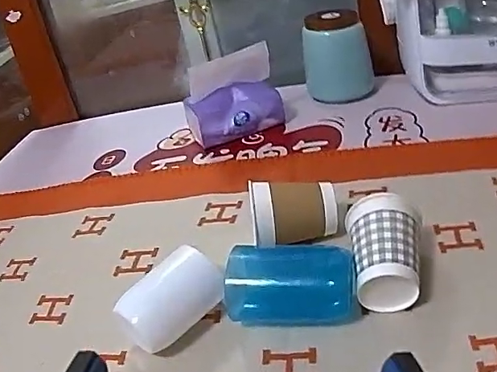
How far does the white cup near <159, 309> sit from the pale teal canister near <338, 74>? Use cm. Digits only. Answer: 49.8
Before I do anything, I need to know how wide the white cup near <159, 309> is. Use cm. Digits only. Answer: 6.1
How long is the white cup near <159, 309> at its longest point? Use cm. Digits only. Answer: 9.8
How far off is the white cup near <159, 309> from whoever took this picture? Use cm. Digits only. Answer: 40.9
